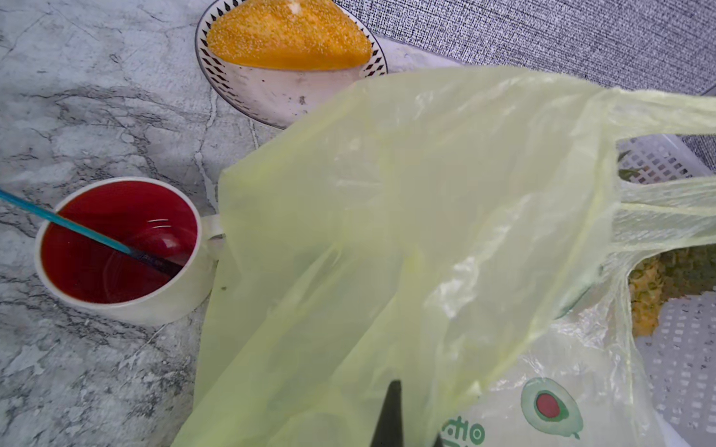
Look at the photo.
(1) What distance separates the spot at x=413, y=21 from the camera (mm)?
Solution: ~478 millimetres.
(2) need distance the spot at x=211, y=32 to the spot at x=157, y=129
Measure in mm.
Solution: ~105 millimetres.
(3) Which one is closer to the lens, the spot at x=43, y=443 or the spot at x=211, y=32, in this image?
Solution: The spot at x=43, y=443.
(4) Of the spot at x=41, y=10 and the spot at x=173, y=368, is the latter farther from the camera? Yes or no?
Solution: No.
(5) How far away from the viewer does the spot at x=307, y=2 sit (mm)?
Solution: ~345 millimetres.
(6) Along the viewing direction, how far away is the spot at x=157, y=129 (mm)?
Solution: ~339 millimetres.
